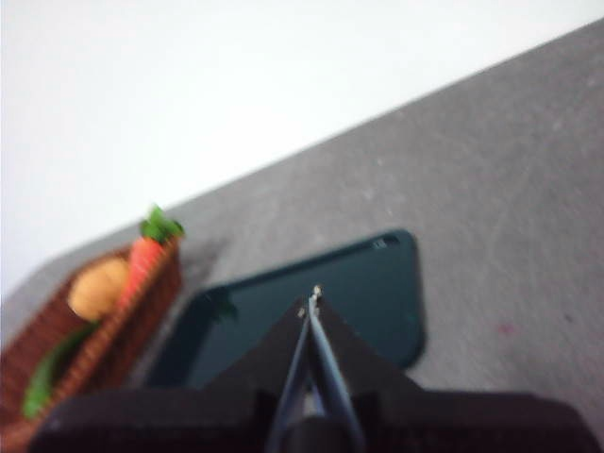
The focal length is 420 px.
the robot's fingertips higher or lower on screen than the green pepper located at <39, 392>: higher
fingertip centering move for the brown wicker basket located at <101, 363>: left 18 centimeters and down 18 centimeters
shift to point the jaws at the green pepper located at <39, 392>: left 28 centimeters and down 25 centimeters
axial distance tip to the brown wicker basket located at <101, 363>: 20 centimeters
